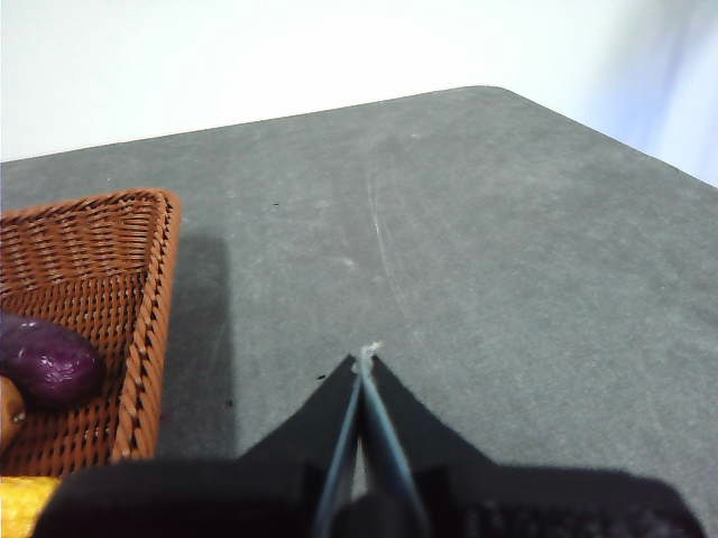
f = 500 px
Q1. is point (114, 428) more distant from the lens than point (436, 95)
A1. No

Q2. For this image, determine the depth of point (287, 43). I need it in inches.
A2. 26.5 inches

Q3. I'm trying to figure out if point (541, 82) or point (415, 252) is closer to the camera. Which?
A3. Point (415, 252)

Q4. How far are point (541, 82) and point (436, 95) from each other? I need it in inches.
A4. 7.2 inches

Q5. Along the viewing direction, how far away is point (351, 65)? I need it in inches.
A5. 28.0 inches

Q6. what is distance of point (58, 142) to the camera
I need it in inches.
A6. 26.0 inches

